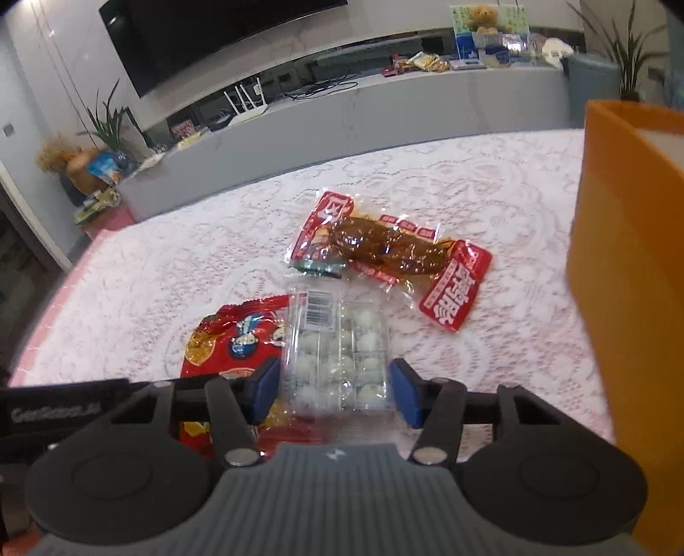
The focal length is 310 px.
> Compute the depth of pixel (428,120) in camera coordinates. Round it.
Its depth is about 118 centimetres.
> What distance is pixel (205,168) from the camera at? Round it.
Its depth is about 148 centimetres.
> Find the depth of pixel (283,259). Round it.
The depth is 25 centimetres.
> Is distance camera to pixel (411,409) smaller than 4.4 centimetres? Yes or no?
No.
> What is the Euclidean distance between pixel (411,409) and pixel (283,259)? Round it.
Roughly 18 centimetres in a straight line.
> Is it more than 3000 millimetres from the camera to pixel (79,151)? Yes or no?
No.
